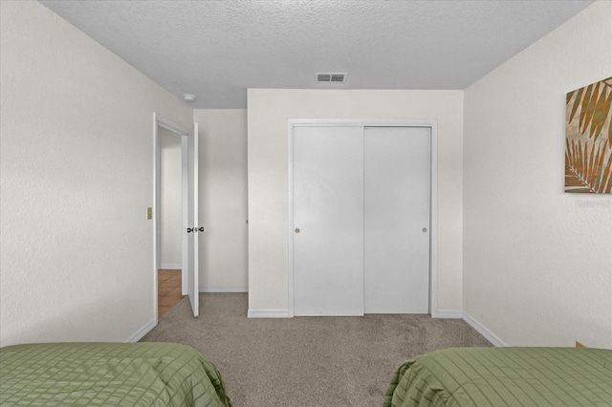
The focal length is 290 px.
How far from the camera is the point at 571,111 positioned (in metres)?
1.81

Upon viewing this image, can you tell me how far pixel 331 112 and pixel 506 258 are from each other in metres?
2.12

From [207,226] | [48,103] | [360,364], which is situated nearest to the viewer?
[48,103]

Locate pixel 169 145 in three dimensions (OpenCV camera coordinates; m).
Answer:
(-2.41, -1.02, 5.18)

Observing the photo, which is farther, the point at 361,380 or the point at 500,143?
the point at 500,143

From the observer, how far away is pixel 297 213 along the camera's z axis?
320 cm

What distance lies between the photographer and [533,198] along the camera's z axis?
215 centimetres

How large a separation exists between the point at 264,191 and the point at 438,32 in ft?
6.76

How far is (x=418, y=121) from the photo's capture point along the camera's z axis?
3139 mm

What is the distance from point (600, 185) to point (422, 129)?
1.75m

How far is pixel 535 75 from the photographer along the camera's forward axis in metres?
2.13

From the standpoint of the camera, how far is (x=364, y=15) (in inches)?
71.8

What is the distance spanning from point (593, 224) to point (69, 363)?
2734 millimetres

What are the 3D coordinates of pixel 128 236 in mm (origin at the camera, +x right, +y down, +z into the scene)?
(-1537, 286, 2543)

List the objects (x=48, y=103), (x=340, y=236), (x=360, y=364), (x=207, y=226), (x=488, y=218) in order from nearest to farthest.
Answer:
1. (x=48, y=103)
2. (x=360, y=364)
3. (x=488, y=218)
4. (x=340, y=236)
5. (x=207, y=226)

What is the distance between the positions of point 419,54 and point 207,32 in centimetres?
162

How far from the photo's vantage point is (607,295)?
5.30ft

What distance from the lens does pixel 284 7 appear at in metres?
1.75

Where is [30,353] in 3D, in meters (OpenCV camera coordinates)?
(-1.22, 0.66, 1.30)

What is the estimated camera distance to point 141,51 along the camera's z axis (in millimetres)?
2289

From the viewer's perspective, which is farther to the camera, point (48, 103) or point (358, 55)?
point (358, 55)

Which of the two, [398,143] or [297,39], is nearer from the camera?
[297,39]

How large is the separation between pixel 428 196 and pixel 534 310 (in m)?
1.42
